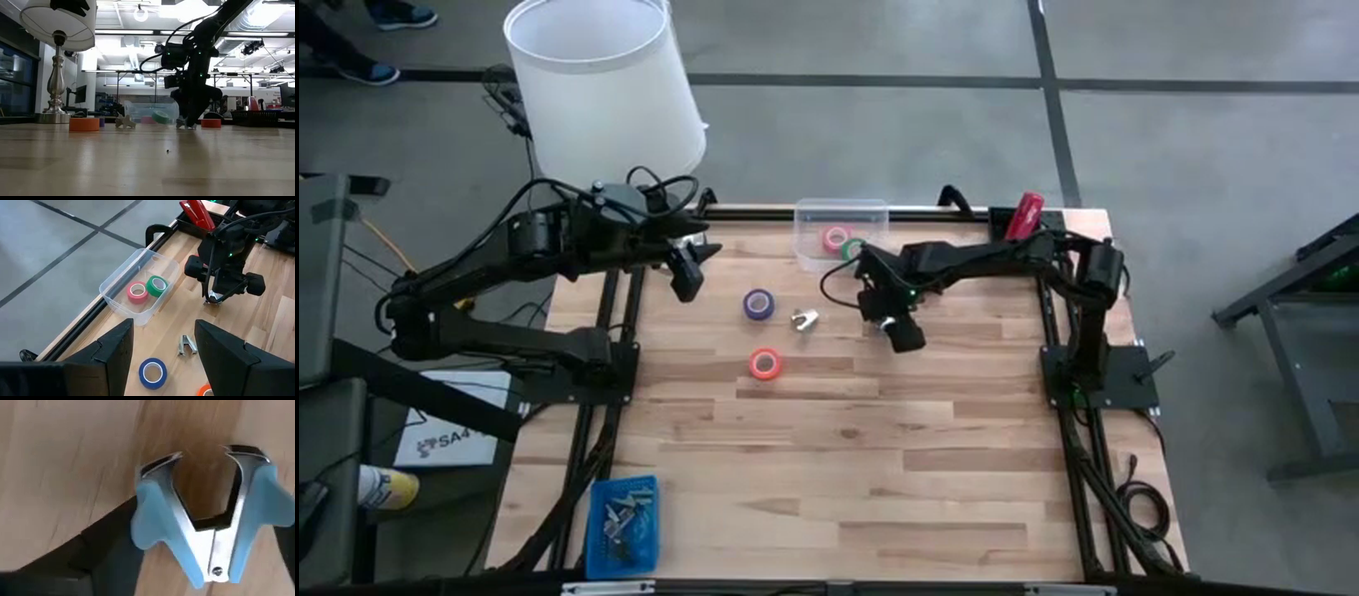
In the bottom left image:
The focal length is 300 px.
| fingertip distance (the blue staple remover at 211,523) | 0.7 cm |
